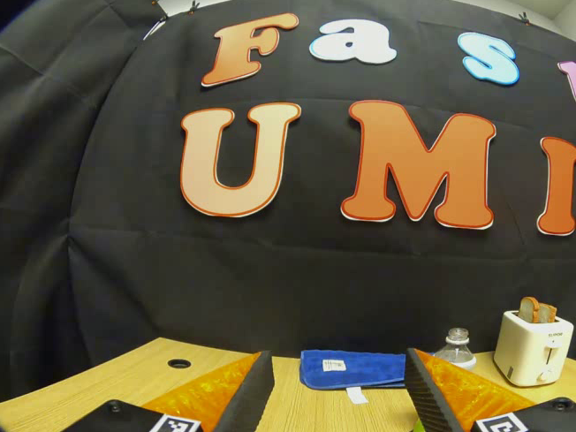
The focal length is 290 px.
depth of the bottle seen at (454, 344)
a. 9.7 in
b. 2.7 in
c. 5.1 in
a.
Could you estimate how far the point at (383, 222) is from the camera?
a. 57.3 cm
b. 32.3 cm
a.
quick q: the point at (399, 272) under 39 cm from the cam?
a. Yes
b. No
b.
